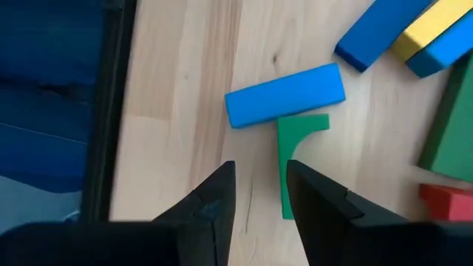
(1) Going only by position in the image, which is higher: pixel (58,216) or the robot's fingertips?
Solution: the robot's fingertips
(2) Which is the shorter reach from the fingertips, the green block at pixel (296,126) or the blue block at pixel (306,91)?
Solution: green block
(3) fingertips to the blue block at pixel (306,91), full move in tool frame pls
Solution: right by 3.4 cm; up by 2.7 cm; forward by 5.4 cm
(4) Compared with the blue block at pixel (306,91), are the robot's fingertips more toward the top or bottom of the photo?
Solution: bottom
